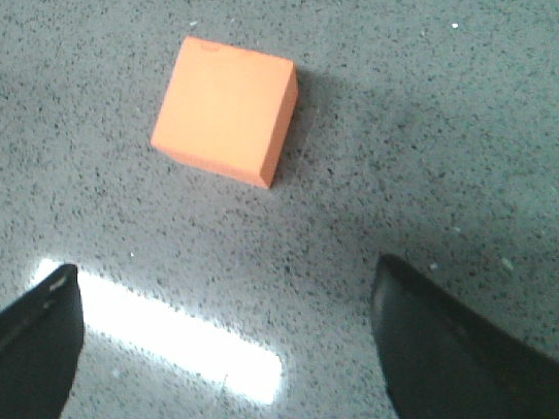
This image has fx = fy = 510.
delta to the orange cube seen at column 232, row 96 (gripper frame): Left: 0.1 centimetres, up: 1.1 centimetres, forward: 15.2 centimetres.
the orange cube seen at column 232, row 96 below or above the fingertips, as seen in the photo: Above.
